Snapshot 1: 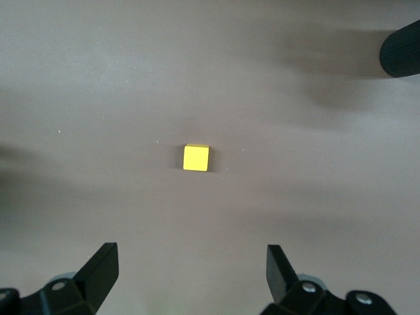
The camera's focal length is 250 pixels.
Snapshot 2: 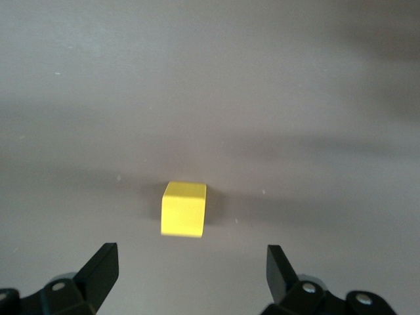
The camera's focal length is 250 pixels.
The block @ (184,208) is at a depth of 12 inches.
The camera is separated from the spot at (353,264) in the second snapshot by 14 inches.
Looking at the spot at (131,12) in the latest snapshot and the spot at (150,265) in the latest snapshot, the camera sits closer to the spot at (131,12) in the latest snapshot.
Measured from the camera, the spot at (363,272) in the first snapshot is 24 inches away.
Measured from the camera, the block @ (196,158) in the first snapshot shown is 21 inches away.
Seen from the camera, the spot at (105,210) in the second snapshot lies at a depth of 14 inches.
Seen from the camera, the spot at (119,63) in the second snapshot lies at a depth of 12 inches.
